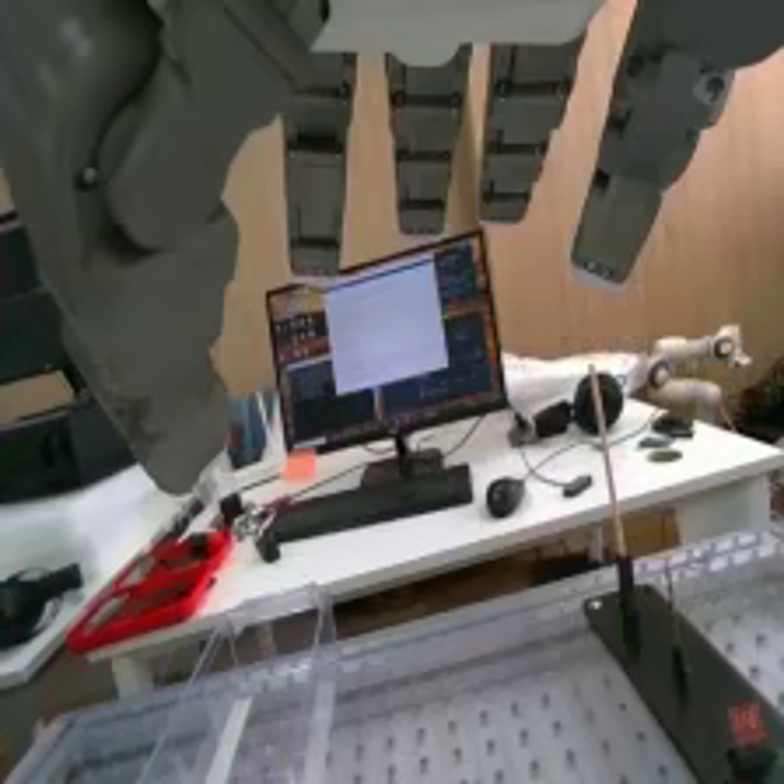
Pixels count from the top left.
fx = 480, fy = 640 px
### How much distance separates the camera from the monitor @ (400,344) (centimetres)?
Around 113.2 cm.

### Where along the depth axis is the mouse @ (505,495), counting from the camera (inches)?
Around 32.8 in.

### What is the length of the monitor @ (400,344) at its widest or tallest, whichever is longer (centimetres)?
Around 52.6 cm.

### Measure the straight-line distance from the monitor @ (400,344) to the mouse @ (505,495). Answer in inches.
Around 16.2 in.

